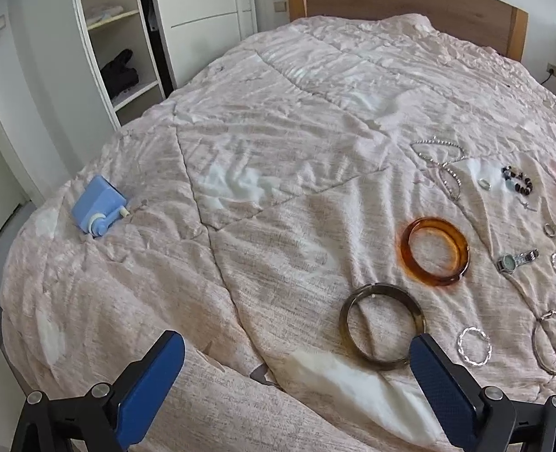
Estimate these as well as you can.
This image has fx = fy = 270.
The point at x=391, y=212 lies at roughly 26.2 cm from the camera.
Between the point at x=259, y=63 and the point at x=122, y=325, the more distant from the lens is the point at x=259, y=63.
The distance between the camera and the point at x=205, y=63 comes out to 116.9 cm.
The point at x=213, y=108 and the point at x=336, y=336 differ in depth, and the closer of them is the point at x=336, y=336.
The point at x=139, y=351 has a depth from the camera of 17.1 cm.
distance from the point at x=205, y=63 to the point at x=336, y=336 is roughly 140.5 cm
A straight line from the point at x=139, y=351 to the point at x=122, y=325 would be 3.3 cm long.
